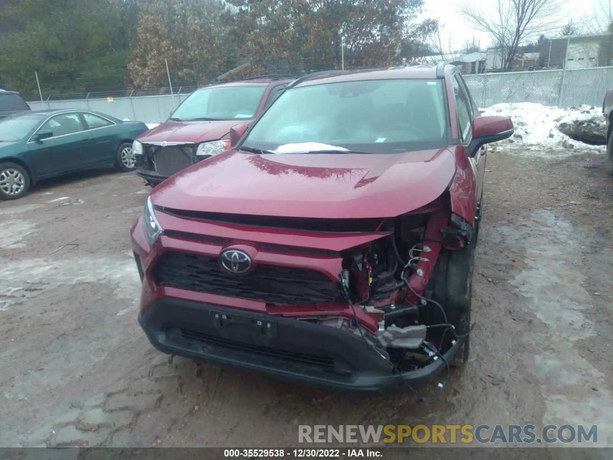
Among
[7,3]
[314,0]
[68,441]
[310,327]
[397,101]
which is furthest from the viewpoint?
[7,3]

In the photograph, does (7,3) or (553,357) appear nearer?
(553,357)

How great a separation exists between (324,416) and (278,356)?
568mm

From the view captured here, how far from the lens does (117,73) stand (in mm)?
28906

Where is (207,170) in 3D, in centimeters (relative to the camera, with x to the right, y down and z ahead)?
(-64, -39, 301)

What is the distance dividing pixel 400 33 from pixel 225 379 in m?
21.4

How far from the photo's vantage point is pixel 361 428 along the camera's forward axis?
261 cm

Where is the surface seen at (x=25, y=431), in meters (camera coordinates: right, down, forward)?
(-1.62, 1.16, 2.69)

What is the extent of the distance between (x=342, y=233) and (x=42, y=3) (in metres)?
37.5

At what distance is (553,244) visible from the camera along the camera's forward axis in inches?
190

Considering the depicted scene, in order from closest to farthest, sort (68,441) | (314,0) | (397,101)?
(68,441), (397,101), (314,0)

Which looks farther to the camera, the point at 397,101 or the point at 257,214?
the point at 397,101

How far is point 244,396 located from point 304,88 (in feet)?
8.62

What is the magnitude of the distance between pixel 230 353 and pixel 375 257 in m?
0.92

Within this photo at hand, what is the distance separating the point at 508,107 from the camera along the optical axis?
1301 centimetres

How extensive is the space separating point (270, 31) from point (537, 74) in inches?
485

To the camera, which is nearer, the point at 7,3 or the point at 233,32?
the point at 233,32

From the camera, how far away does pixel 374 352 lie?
7.14 ft

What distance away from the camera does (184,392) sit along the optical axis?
115 inches

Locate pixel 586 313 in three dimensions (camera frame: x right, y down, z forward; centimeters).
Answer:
(212, 63, 353)

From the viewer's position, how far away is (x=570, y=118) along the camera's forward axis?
1063 centimetres

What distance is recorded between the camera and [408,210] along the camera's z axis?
7.26ft

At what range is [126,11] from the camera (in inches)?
1324
